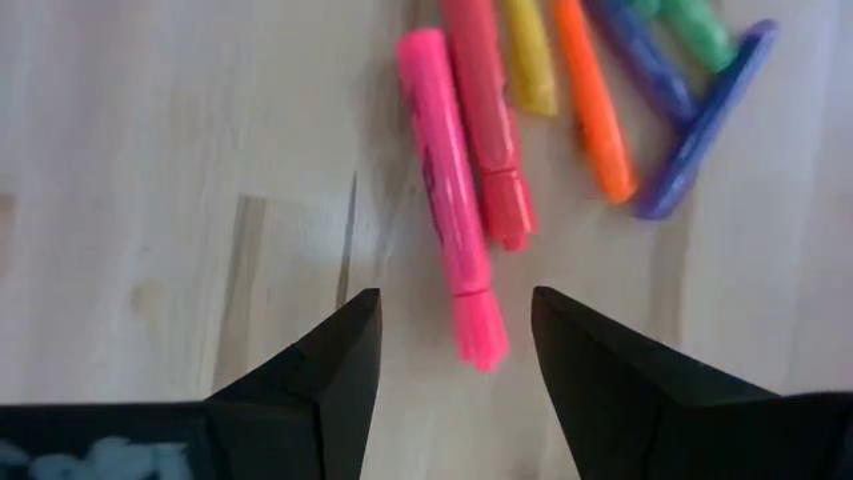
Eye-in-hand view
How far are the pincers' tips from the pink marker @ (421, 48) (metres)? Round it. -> approx 0.09 m
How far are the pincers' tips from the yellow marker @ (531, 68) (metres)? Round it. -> approx 0.10 m
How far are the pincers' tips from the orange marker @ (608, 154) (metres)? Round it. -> approx 0.09 m
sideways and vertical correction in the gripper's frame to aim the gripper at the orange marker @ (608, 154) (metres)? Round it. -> 0.06 m right, then 0.03 m up
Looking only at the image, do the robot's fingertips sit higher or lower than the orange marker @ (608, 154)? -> lower
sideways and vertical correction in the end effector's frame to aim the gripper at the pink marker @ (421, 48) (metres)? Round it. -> 0.01 m left, then 0.06 m up
